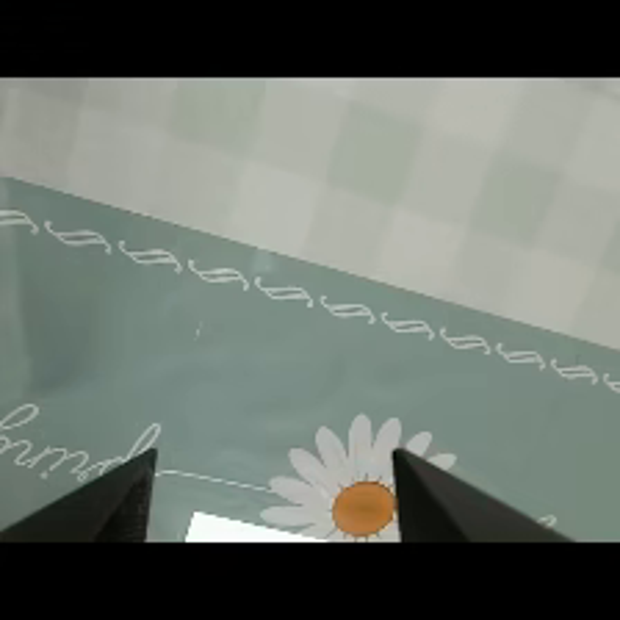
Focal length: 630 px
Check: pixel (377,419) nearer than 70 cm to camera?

Yep.

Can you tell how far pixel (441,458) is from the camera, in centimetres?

37.6

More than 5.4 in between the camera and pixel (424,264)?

Yep.

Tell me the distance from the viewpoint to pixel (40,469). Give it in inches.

13.7

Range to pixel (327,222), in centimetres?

32.3

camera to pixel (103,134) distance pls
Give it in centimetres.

29.8

